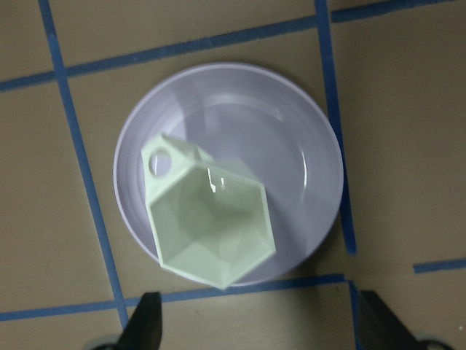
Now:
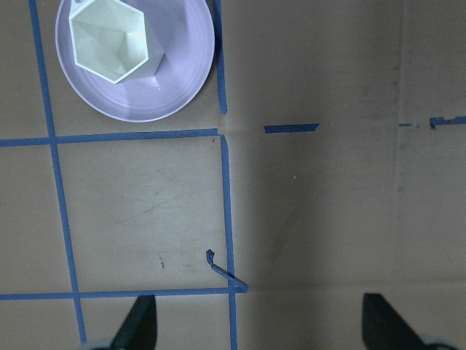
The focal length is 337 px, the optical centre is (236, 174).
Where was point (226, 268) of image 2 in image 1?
out of view
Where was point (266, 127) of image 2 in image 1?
[415, 266]
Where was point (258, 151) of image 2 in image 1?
[406, 298]
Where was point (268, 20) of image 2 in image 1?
[413, 122]
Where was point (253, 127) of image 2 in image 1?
[397, 267]
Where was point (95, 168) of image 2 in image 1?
[179, 334]
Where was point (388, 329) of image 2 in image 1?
on the gripper
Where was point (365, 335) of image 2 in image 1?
on the gripper
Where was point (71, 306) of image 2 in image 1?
out of view
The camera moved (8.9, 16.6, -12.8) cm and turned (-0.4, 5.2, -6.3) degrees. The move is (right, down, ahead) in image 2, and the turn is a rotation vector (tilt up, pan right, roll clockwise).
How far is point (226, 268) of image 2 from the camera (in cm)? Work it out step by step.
Same point in image 1: out of view, so can't triangulate
Estimated depth ≈ 50.4 cm
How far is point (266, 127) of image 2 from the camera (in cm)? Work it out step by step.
Same point in image 1: (415, 266)
Lens distortion: small
Corrected for the turn = (415, 266) rotated by (0.4, -5.2, 6.3) degrees = (367, 276)
Parallax in y = 276 − 127 = 149 px
Pixels from centre = 276 − 174 = 102 px
Depth = (focal length × move down − pixels from centre × move ahead) / parallax = (337 × 16.6 − 102 × (-12.8)) / 149 = (5594.2 − (-1305.6)) / 149 = 6899.8 / 149 = 46.3 cm
